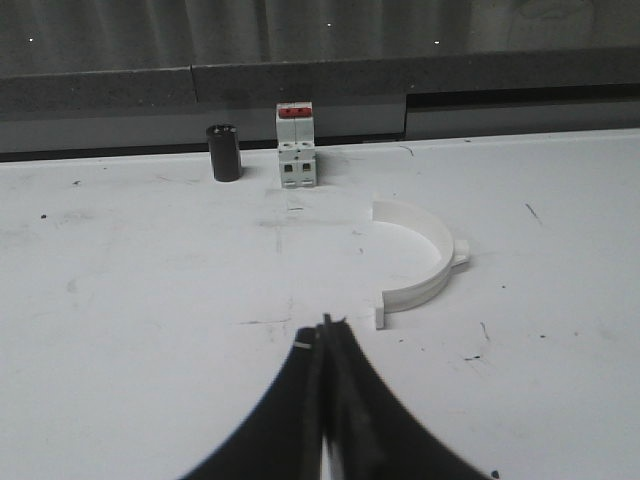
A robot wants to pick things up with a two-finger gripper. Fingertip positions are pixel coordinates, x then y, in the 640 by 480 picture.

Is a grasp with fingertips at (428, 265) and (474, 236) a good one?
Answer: No

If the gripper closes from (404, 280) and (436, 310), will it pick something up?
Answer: Yes

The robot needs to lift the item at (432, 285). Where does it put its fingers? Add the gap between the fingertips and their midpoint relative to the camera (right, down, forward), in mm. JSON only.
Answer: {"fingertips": [[428, 256], [482, 257]], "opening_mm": 41, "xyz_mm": [106, 22, 379]}

